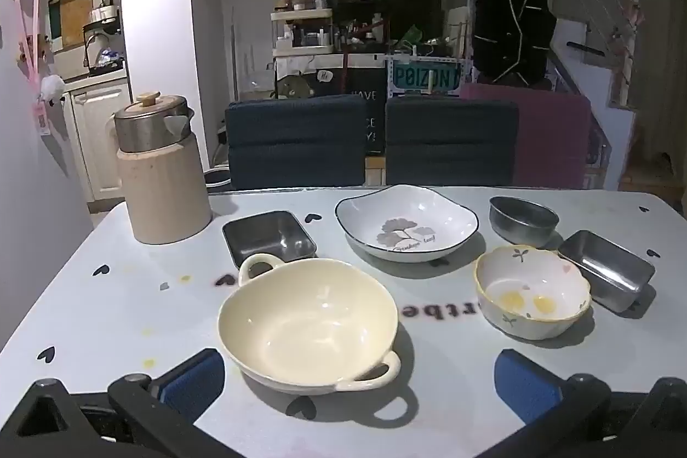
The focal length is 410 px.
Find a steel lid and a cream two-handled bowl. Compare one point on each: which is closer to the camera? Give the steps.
Steel lid: pixel (150, 130), depth ≈ 52.8 cm
Cream two-handled bowl: pixel (306, 324), depth ≈ 46.1 cm
Depths: 46.1 < 52.8
Closer: cream two-handled bowl
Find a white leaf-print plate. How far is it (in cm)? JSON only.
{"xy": [407, 225], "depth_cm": 64.8}
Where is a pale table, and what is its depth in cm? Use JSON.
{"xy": [87, 313], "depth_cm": 46.3}
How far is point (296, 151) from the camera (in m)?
1.075
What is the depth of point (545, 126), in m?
1.905
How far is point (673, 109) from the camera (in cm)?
226.3
